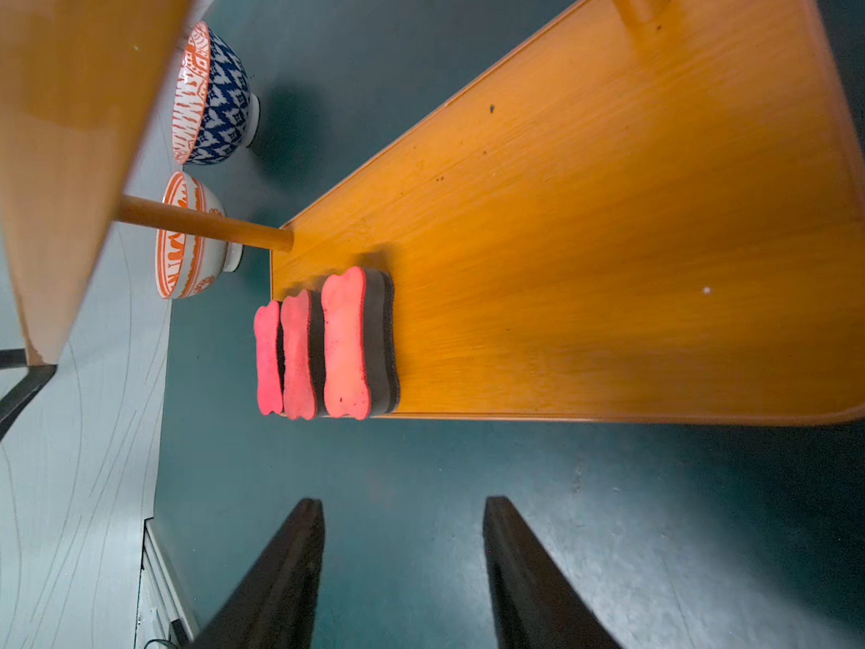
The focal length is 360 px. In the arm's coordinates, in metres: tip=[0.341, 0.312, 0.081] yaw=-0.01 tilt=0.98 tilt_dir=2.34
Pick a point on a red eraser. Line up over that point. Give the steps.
Red eraser: at (268, 314)
Going straight down, the gripper lands at: (528, 482)
Error right in the image ≈ -0.159 m
Error up in the image ≈ 0.076 m
Image right, in the arm's axes = (cos(yaw), sin(yaw)) = (cos(-0.01), sin(-0.01)) = (1.000, -0.010)
Image up, in the arm's axes = (-sin(yaw), cos(yaw)) = (0.010, 1.000)
Move = error right * image right + error up * image up = -0.159 * (1.000, -0.010) + 0.076 * (0.010, 1.000) = (-0.158, 0.078) m
New position = tip + move = (0.341, 0.312) + (-0.158, 0.078) = (0.183, 0.390) m
Distance to move = sqrt((-0.158)^2 + 0.078^2) = 0.176 m
Already lined up (within 0.02 m)? 0.176 >= 0.02, so no
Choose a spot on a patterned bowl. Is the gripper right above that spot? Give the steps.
Patterned bowl: at (214, 102)
Going straight down, the gripper lands at: (528, 482)
Error right in the image ≈ -0.231 m
Error up in the image ≈ 0.251 m
Image right, in the arm's axes = (cos(yaw), sin(yaw)) = (cos(-0.01), sin(-0.01)) = (1.000, -0.010)
Image up, in the arm's axes = (-sin(yaw), cos(yaw)) = (0.010, 1.000)
Move = error right * image right + error up * image up = -0.231 * (1.000, -0.010) + 0.251 * (0.010, 1.000) = (-0.228, 0.253) m
New position = tip + move = (0.341, 0.312) + (-0.228, 0.253) = (0.113, 0.565) m
Distance to move = sqrt((-0.228)^2 + 0.253^2) = 0.341 m
Lined up (within 0.02 m)? 0.341 >= 0.02, so no
